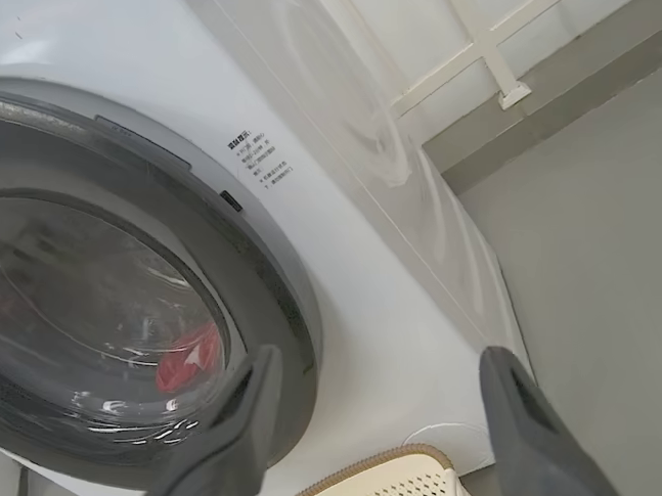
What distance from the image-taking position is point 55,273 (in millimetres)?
582

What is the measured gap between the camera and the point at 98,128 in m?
0.374

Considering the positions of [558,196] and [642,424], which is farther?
[558,196]

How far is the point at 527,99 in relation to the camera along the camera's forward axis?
124.9 cm

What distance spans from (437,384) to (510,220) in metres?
0.613

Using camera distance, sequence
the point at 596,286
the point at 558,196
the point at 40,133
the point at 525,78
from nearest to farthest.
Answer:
the point at 40,133
the point at 596,286
the point at 558,196
the point at 525,78

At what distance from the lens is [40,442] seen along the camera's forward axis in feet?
1.960

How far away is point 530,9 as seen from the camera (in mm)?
1228

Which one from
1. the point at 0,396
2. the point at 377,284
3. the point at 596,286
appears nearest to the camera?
the point at 377,284

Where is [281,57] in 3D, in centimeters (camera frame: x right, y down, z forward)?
(-4.4, -17.0, 48.3)

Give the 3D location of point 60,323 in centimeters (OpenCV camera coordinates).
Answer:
(-33.5, 9.5, 63.3)

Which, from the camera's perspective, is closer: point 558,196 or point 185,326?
point 185,326

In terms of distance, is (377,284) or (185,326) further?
(185,326)

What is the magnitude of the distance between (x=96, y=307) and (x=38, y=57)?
12.35 inches

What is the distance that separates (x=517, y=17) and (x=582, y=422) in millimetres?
1013

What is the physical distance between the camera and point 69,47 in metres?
0.394

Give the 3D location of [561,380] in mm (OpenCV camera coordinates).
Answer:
(315, 180, 651)

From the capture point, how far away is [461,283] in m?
0.595

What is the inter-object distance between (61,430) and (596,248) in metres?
0.822

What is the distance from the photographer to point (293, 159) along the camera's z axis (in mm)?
417

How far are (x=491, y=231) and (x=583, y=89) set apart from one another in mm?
395

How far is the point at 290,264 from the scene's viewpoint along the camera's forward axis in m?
0.443

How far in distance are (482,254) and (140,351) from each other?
1.777 ft
